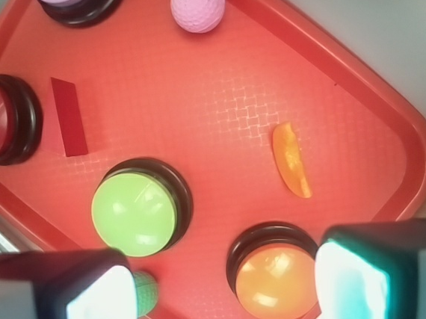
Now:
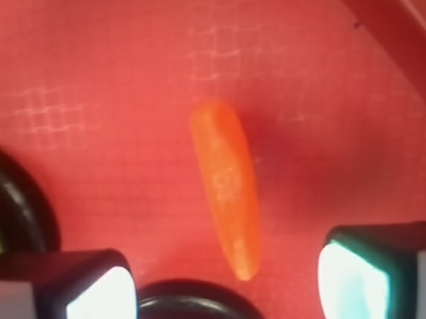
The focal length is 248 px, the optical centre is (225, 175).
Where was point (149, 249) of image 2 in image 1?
[245, 210]
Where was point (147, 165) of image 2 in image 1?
[241, 164]
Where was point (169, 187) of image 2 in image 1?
[253, 174]
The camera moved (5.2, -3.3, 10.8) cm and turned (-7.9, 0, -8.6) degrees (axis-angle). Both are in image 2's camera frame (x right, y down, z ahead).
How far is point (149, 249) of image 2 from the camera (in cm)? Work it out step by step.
In image 1: (245, 210)
Lens distortion: small
Without the rotation = (245, 210) rotated by (7.9, 0, 8.6) degrees = (242, 178)
Disparity in x = 242 - 149 = 93 px
Pixels from centre = 242 - 225 = 17 px
Depth = (focal length · move right - pixels from centre · move ahead) / disparity = (248 · 5.2 - 17 · 10.8) / 93 = (1289.6 - 183.6) / 93 = 1106 / 93 = 11.9 cm
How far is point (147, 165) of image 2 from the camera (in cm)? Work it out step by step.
In image 1: (241, 164)
Lens distortion: small
Without the rotation = (241, 164) rotated by (7.9, 0, 8.6) degrees = (245, 132)
Disparity in x = 245 - 147 = 98 px
Pixels from centre = 245 - 225 = 20 px
Depth = (focal length · move right - pixels from centre · move ahead) / disparity = (248 · 5.2 - 20 · 10.8) / 98 = (1289.6 - 216) / 98 = 1073.6 / 98 = 11.0 cm
